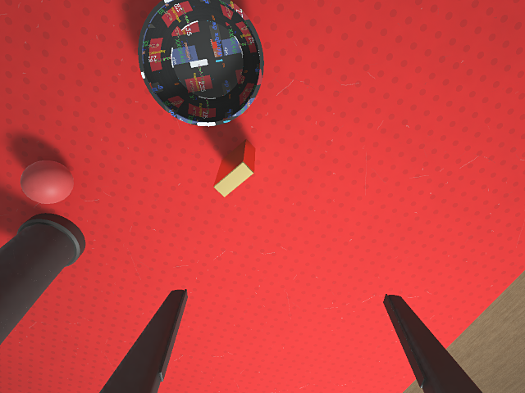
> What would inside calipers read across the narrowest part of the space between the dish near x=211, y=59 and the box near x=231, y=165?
Approx. 0.037 m.
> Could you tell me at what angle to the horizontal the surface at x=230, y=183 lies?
Approx. 0 deg.
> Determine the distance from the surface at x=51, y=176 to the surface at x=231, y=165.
Approx. 0.228 m.
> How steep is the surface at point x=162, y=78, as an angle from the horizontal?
Approx. 60 deg.
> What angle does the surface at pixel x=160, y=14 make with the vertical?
Approx. 12 deg.
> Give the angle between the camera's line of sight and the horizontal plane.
Approx. 63 deg.
